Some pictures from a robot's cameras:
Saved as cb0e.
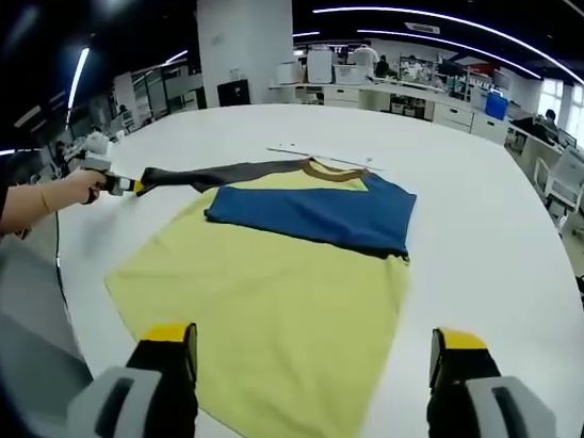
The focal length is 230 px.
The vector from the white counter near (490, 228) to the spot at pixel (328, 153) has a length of 0.38 m.
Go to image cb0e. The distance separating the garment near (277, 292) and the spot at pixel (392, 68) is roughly 6.19 m.
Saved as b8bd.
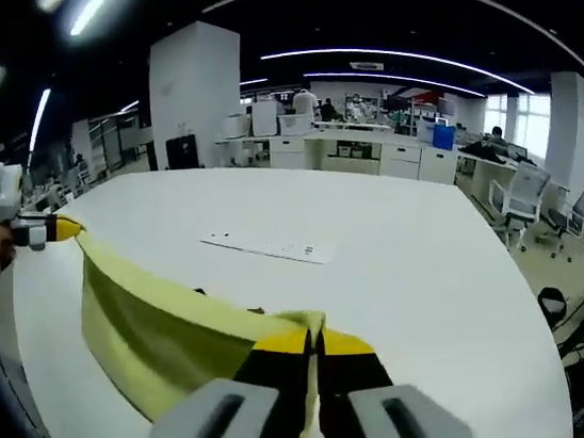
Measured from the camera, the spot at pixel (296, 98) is 3.87 m away.
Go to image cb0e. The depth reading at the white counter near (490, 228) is 0.26 m.
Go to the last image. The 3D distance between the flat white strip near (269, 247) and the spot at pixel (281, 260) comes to 0.05 m.
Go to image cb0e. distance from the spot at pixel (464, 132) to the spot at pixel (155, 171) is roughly 1.10 m
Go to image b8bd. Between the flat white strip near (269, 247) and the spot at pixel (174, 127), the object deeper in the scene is the spot at pixel (174, 127).
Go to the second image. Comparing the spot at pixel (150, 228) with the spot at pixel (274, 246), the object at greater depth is the spot at pixel (150, 228).
